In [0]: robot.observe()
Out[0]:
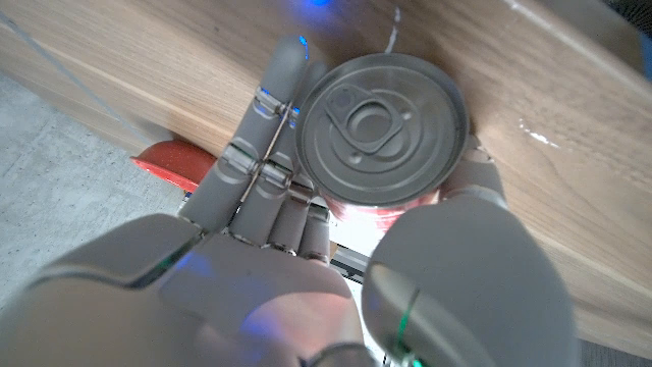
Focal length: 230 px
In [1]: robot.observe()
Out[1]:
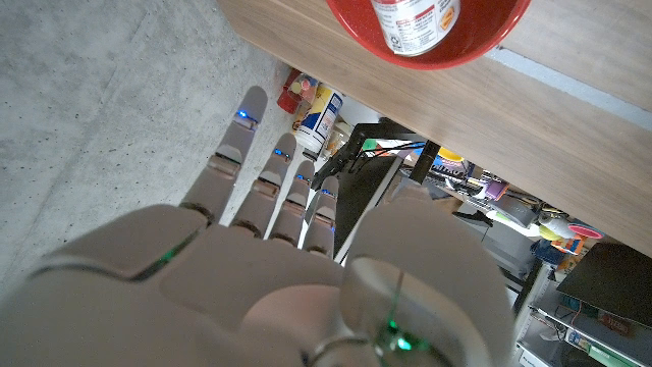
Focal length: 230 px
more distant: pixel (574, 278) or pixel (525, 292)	Pixel (525, 292)
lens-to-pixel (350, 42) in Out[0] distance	4.2in
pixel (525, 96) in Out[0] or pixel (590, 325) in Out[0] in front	Pixel (525, 96) in Out[0]
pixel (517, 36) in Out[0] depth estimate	3.2in
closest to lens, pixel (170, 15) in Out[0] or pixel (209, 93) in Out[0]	Pixel (170, 15) in Out[0]
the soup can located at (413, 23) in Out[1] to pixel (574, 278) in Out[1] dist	41.6in
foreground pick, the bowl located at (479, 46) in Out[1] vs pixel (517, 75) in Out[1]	The bowl located at (479, 46) in Out[1]
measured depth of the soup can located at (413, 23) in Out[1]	7.6in
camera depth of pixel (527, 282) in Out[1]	74.2in
